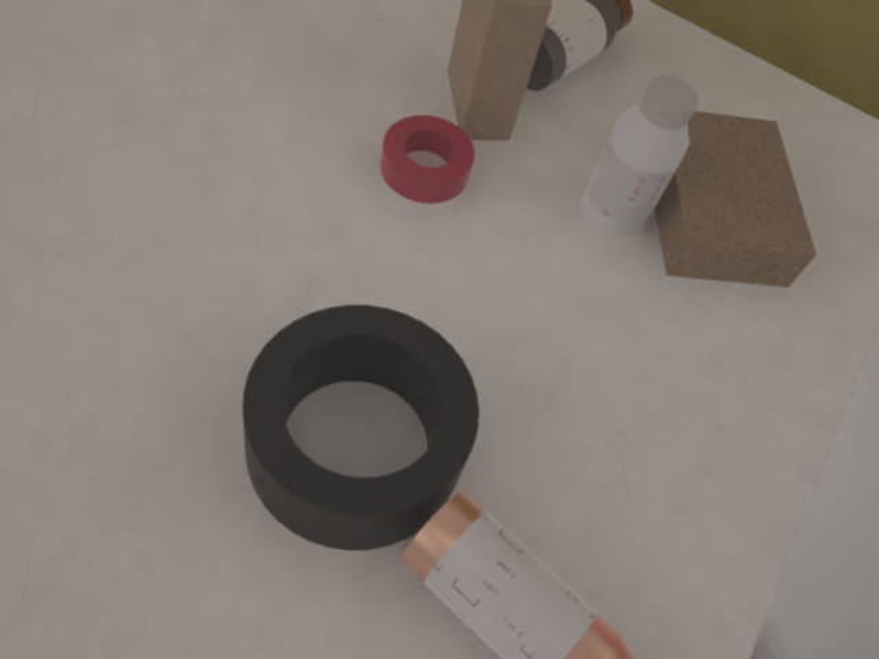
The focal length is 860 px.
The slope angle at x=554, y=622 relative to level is 6 deg.
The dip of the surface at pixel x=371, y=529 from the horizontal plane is 90 deg.
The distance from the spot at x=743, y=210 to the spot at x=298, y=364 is 297 mm.
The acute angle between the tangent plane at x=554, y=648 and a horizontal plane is 28 deg.
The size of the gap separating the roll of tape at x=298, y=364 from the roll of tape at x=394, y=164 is 117 mm.
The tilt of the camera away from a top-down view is 34 deg.
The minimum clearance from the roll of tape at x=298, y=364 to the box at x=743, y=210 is 174 mm.
